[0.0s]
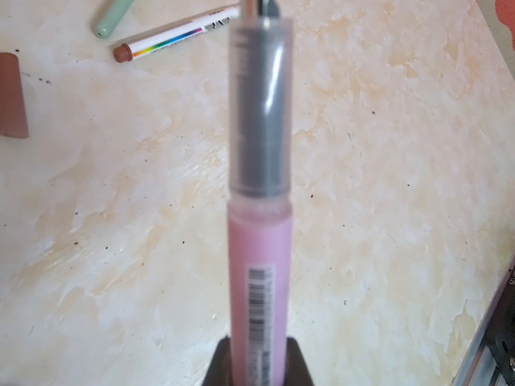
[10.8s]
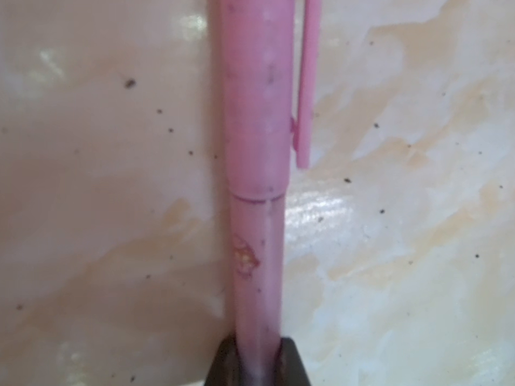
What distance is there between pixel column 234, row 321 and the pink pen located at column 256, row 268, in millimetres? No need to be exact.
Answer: 22 mm
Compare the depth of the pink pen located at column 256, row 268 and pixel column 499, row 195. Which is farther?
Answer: pixel column 499, row 195
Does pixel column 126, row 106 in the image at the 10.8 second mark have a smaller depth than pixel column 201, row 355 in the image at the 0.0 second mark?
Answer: yes
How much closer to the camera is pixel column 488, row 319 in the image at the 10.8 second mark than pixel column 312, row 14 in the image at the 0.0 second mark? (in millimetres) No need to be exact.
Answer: 185 mm
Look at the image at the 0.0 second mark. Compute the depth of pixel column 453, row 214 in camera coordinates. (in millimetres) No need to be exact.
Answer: 387 mm
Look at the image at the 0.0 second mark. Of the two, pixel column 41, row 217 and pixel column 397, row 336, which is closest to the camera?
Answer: pixel column 41, row 217
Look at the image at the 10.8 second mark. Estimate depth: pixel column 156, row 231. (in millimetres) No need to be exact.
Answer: 81 mm
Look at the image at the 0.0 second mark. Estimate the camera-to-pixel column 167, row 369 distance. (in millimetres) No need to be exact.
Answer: 212 mm
